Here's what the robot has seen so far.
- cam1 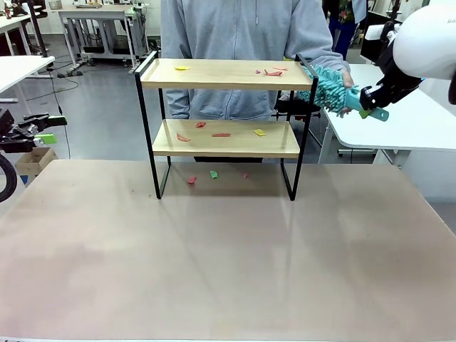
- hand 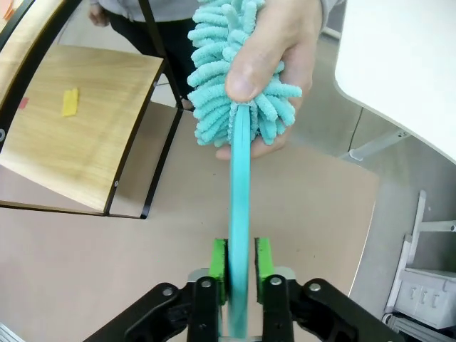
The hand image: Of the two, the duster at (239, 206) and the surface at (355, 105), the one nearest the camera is the duster at (239, 206).
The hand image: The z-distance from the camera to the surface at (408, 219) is 129.8 cm.
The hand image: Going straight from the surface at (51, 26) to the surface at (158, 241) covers 36.4 cm.
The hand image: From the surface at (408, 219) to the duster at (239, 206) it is 163.4 cm.
